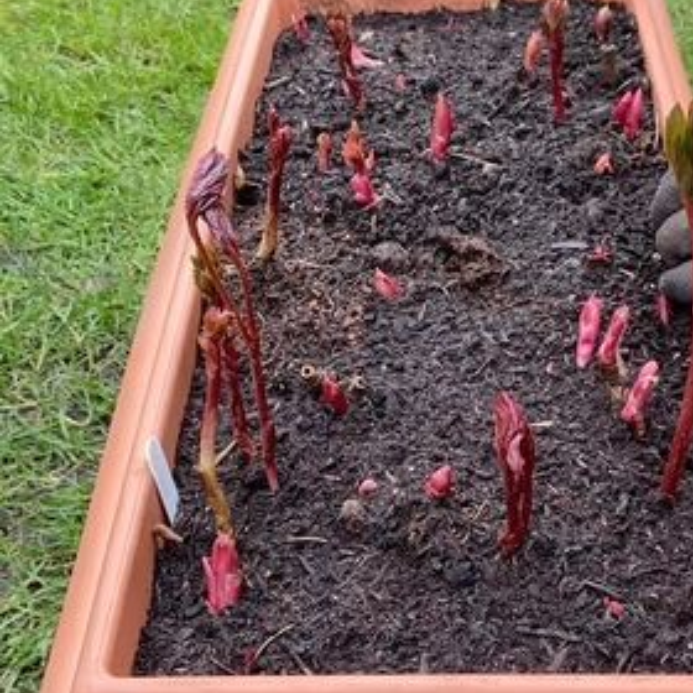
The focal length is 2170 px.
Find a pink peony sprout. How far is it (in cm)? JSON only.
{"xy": [516, 469], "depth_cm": 82.8}
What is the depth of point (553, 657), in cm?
84.2
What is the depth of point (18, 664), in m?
1.089
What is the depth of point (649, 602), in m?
0.861
